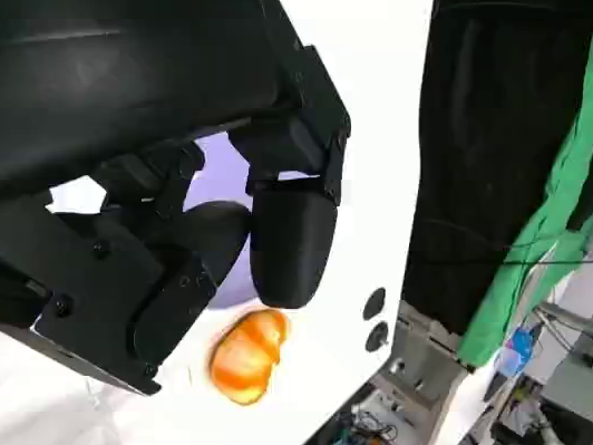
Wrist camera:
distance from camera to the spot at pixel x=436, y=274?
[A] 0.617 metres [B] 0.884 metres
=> B
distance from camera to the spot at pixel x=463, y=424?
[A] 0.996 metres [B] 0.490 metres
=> A
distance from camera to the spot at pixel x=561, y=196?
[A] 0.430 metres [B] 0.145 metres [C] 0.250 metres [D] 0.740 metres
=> D
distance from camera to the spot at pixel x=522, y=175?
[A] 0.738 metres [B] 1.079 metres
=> A
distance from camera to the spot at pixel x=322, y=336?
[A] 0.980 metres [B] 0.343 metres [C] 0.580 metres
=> C
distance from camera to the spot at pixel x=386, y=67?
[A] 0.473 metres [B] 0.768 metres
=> A
